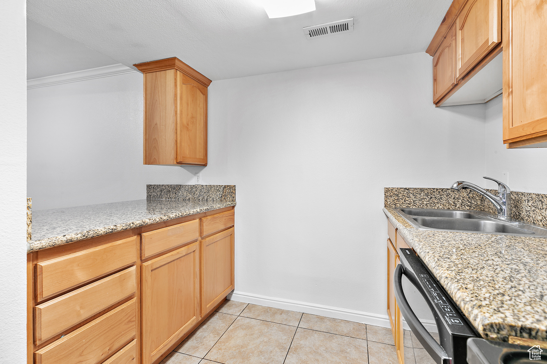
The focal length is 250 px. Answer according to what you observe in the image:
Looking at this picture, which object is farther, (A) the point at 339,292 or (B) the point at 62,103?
(B) the point at 62,103

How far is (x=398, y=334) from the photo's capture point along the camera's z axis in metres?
1.40

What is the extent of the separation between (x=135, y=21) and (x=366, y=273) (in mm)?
2466

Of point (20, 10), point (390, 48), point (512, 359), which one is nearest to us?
point (512, 359)

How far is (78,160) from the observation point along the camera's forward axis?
8.96ft

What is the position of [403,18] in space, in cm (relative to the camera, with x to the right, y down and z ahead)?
(81, -101, 156)

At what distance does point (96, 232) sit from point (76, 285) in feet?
0.70

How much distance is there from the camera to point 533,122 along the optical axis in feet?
2.75

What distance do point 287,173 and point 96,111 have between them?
2132 mm

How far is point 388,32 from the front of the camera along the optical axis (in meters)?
1.71

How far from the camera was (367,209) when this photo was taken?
210cm

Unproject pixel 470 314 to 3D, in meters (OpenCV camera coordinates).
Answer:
(0.38, 0.26, 0.49)

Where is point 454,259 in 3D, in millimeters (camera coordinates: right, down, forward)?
(548, 235, 765)

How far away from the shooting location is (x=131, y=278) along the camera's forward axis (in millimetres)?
1290

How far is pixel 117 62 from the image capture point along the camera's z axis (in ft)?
8.27

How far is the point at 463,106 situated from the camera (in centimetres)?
189

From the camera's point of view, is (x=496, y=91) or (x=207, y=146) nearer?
(x=496, y=91)

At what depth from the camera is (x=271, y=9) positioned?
1452 millimetres

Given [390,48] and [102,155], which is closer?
[390,48]

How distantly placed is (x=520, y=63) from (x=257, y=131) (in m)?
1.81

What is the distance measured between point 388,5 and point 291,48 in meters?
0.69

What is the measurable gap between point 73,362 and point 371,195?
204 centimetres

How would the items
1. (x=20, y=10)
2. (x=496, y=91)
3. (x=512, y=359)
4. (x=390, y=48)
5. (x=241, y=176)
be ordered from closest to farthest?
(x=512, y=359), (x=20, y=10), (x=496, y=91), (x=390, y=48), (x=241, y=176)
